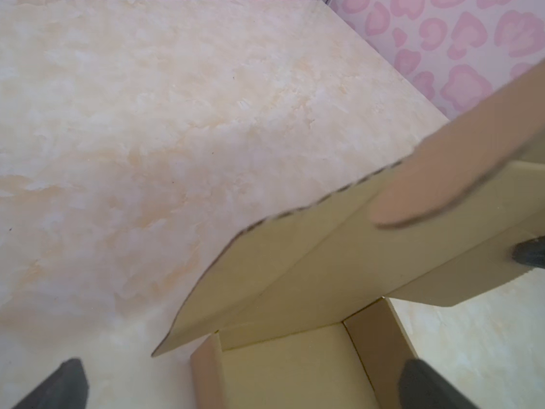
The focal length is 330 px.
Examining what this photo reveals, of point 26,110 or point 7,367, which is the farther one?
point 26,110

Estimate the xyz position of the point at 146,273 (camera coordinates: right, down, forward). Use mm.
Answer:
(-98, 49, 245)

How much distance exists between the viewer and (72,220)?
0.239m

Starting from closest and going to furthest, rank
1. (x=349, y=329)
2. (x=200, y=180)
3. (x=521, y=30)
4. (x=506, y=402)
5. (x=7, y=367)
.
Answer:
(x=7, y=367), (x=349, y=329), (x=200, y=180), (x=506, y=402), (x=521, y=30)

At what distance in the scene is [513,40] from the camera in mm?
649

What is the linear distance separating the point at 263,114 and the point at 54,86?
0.772ft

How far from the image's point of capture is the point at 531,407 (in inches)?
14.21

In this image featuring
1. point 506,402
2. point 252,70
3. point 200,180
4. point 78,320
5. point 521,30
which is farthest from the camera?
point 521,30

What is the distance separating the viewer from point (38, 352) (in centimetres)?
19.0

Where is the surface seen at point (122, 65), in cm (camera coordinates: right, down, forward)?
(-17.1, -14.8, 35.1)

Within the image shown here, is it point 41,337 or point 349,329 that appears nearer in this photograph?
point 41,337

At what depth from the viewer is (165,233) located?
270mm

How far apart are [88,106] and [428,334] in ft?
1.313

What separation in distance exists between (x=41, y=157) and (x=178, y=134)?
12.7 cm

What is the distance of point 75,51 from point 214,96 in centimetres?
15.8

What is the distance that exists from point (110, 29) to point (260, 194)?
26.5 centimetres

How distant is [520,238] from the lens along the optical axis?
0.205m

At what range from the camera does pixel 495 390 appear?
350 mm

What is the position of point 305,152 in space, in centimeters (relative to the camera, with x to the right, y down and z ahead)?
(4.0, -6.2, 41.8)

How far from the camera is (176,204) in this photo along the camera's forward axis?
28.9 cm

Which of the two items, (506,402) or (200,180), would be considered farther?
(506,402)

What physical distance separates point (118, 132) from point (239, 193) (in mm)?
130

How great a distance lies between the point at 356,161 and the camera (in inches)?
18.08
